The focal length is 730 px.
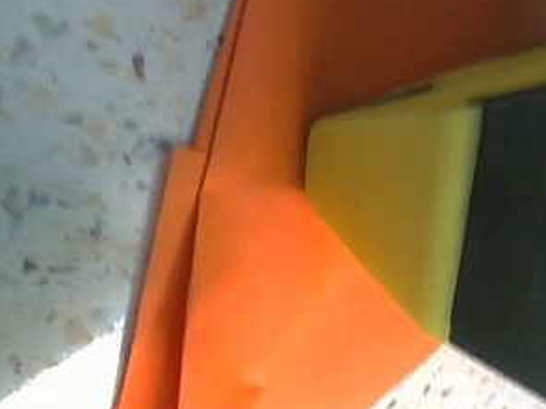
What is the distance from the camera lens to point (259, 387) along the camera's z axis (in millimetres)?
133

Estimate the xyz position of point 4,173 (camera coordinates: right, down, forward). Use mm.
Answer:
(-36, -4, 105)

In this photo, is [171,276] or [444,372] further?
[444,372]

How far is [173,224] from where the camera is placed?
0.388 ft

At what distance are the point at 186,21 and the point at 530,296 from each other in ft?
0.212

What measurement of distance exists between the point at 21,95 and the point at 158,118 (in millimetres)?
19

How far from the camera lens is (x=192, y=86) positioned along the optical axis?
0.116m

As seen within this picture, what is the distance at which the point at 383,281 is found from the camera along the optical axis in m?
0.110

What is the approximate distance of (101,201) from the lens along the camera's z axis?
0.112m

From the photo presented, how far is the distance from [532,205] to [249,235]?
0.051m

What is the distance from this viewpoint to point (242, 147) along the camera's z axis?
121mm

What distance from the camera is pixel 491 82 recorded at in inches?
4.12

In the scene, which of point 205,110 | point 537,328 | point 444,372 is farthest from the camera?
point 444,372

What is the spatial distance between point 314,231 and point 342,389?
0.035 meters

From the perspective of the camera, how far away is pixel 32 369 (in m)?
0.112

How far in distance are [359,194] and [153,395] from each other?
0.048 metres

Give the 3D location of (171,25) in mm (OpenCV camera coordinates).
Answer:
(-14, -26, 112)

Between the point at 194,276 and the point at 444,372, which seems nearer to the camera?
the point at 194,276

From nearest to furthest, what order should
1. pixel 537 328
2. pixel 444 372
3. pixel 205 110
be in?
pixel 537 328 < pixel 205 110 < pixel 444 372

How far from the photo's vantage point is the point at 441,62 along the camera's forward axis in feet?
0.457

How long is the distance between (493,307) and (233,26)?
59 mm

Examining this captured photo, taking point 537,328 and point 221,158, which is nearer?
point 537,328

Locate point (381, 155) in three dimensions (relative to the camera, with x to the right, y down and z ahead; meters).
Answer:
(0.016, -0.007, 0.106)
